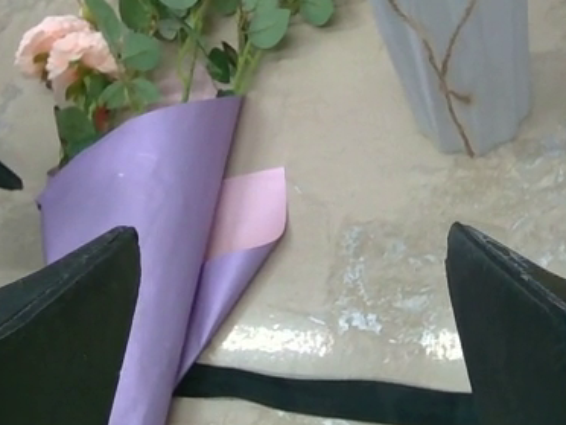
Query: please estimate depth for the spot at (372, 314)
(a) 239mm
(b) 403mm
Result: (b) 403mm
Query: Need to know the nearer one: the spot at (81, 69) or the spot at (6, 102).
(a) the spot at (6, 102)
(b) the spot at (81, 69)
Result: (b) the spot at (81, 69)
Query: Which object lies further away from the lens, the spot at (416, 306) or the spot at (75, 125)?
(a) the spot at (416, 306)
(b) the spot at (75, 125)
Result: (b) the spot at (75, 125)
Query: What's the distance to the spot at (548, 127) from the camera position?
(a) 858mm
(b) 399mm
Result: (b) 399mm
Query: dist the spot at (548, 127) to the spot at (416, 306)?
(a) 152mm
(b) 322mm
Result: (a) 152mm
